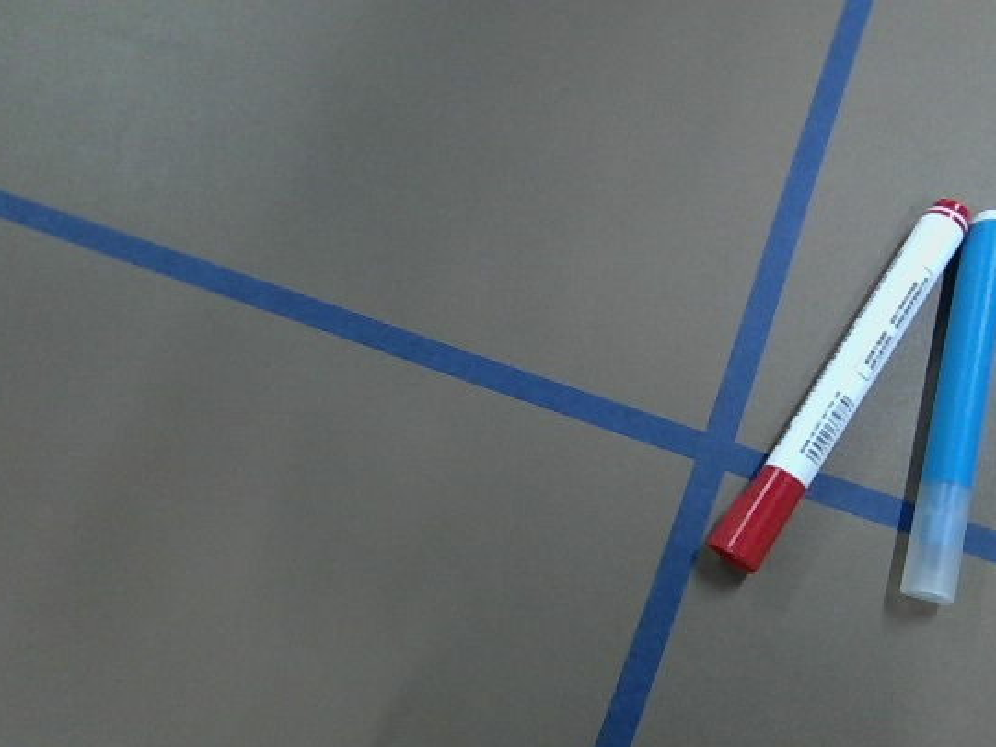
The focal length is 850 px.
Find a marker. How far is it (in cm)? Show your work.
Location: (750, 525)
Endpoints: (823, 368), (863, 394)
Size in the image = √((863 − 823)² + (394 − 368)²) = 48 px
Real size ≈ 1.5 cm
Depth = focal length × real size ÷ size in the image = 850 × 1.5 ÷ 48 = 26.6 cm
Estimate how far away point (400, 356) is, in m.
0.290
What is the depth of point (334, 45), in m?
0.328
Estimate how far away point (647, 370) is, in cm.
28.4
